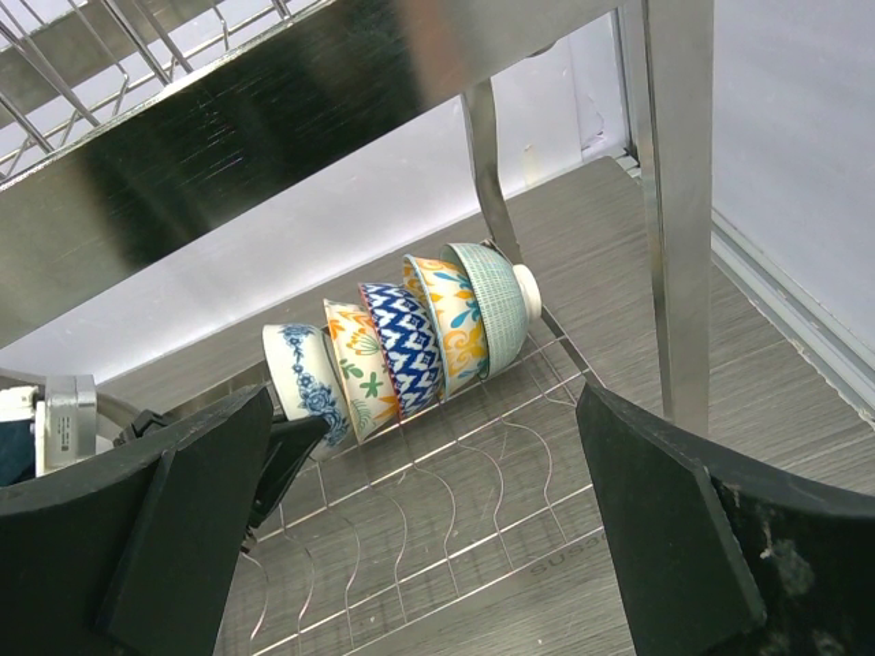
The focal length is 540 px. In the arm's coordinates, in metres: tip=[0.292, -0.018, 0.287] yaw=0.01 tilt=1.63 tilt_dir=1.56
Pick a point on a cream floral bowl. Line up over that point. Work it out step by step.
Cream floral bowl: at (439, 283)
Where the gripper would land: (586, 642)
Error right in the image ≈ -0.040 m
Error up in the image ≈ 0.200 m
Image right, in the arm's axes = (cos(yaw), sin(yaw)) = (cos(0.01), sin(0.01)) = (1.000, 0.010)
Image up, in the arm's axes = (-sin(yaw), cos(yaw)) = (-0.010, 1.000)
Move = error right × image right + error up × image up = -0.040 × (1.000, 0.010) + 0.200 × (-0.010, 1.000) = (-0.042, 0.200) m
Goal = tip + move = (0.292, -0.018) + (-0.042, 0.200) = (0.250, 0.182) m
Distance to move = √((-0.042)² + 0.200²) = 0.204 m
Lined up before the move (within 0.02 m)? 0.204 ≥ 0.02, so no
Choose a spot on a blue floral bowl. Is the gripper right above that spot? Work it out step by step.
Blue floral bowl: at (305, 376)
Where the gripper would land: (586, 642)
Error right in the image ≈ -0.148 m
Error up in the image ≈ 0.155 m
Image right, in the arm's axes = (cos(yaw), sin(yaw)) = (cos(0.01), sin(0.01)) = (1.000, 0.010)
Image up, in the arm's axes = (-sin(yaw), cos(yaw)) = (-0.010, 1.000)
Move = error right × image right + error up × image up = -0.148 × (1.000, 0.010) + 0.155 × (-0.010, 1.000) = (-0.150, 0.154) m
Goal = tip + move = (0.292, -0.018) + (-0.150, 0.154) = (0.142, 0.136) m
Distance to move = √((-0.150)² + 0.154²) = 0.215 m
Lined up (within 0.02 m)? 0.215 ≥ 0.02, so no
